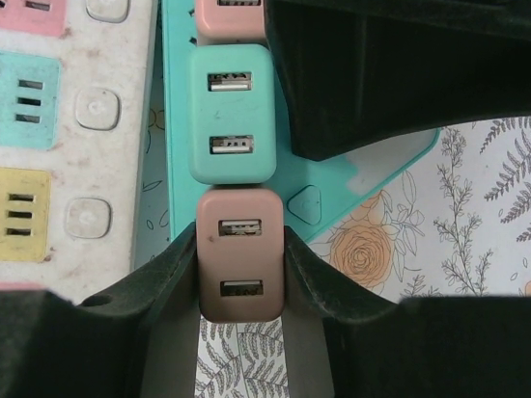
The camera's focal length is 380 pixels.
The pink plug near x=239, y=269 — how wide is it in reality? Measure in cm.
2.5 cm.
Of the two, the white power strip near x=108, y=100 and the teal plug near x=231, y=114, which is closest to the camera?
The teal plug.
Longest side of the pink plug near x=239, y=269 — how long? Measure in cm.
4.0 cm.
If you measured straight from the pink plug near x=239, y=269 to the teal plug near x=231, y=114 with a ruler, what would you get? Measure in cm.
4.5 cm.
